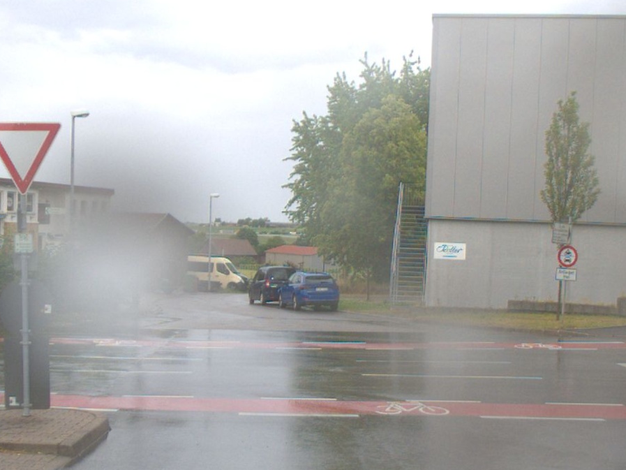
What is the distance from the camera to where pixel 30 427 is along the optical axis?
37.0ft

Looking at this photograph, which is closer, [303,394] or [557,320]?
[303,394]

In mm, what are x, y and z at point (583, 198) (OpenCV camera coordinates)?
(10211, -1285, 43420)

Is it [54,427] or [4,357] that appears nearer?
[54,427]

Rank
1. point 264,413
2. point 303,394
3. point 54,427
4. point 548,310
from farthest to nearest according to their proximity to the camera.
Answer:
point 548,310
point 303,394
point 264,413
point 54,427

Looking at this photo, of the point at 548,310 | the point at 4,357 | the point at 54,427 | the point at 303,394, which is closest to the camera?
the point at 54,427

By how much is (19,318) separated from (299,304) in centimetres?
1521

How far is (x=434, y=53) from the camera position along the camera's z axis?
144 ft

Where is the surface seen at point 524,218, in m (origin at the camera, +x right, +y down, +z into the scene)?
(8.05, -0.57, 43.66)

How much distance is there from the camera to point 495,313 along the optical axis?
37414 mm

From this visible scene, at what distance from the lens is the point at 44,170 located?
11927 millimetres

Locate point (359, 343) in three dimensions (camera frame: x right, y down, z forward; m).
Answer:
(1.07, 2.42, 26.30)

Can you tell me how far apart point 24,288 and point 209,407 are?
1939cm

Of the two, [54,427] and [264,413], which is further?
[264,413]

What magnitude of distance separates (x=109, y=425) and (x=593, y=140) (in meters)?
34.4

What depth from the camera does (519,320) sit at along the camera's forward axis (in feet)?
110

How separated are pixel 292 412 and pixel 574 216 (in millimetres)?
22612

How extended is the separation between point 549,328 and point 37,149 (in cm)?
2149

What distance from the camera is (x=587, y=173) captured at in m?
35.2

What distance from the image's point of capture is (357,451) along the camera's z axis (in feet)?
35.6

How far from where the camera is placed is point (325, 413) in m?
14.3

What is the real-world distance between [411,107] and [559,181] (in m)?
39.1

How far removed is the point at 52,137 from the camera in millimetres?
11907
